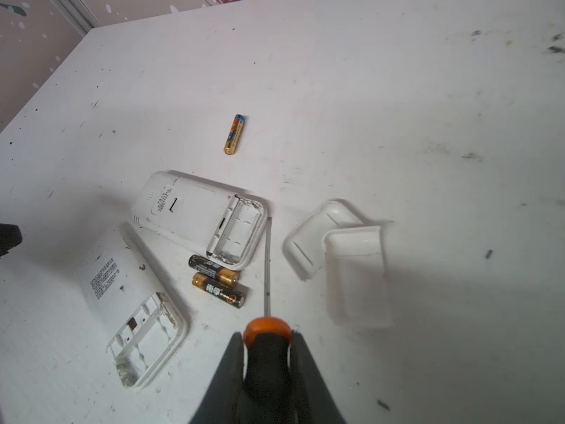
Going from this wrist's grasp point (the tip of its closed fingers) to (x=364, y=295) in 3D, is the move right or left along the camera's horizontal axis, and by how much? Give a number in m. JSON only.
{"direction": "right", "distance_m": 0.058}

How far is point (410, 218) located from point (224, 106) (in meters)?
0.217

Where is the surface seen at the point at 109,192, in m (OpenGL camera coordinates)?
(-0.198, 0.021, -0.259)

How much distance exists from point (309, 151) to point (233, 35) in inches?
9.40

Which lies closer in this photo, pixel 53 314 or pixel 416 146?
pixel 416 146

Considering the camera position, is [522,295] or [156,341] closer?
[522,295]

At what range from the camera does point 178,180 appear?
21.5 centimetres

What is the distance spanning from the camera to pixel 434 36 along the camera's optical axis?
0.229 metres

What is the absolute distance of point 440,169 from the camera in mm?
175

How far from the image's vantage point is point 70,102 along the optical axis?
38.3cm

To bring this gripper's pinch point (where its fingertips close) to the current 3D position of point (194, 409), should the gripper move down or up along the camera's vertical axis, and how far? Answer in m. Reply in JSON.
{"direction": "down", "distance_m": 0.069}

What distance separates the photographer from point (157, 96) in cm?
31.6

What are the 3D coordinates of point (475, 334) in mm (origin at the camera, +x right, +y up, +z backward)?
(101, -60, -134)

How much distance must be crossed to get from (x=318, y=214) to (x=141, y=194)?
169mm

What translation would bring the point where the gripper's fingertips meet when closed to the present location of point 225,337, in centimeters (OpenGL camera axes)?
(-3.3, -3.2, -6.9)

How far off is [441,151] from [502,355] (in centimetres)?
12.1

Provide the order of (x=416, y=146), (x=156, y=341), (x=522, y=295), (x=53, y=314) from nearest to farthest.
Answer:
(x=522, y=295)
(x=156, y=341)
(x=416, y=146)
(x=53, y=314)

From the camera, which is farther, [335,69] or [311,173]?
[335,69]

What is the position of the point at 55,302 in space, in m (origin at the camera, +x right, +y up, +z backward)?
(-0.216, -0.081, -0.213)

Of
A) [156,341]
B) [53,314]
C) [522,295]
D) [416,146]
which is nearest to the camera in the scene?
[522,295]

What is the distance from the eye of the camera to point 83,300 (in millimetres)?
206

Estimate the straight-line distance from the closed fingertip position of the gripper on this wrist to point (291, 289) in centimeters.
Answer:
7.3

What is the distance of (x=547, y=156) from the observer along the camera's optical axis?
161mm

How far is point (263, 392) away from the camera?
2.56 inches

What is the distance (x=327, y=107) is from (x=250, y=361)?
8.29 inches

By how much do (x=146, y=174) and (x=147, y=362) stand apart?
0.573 feet

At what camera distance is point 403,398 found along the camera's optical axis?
5.11 inches
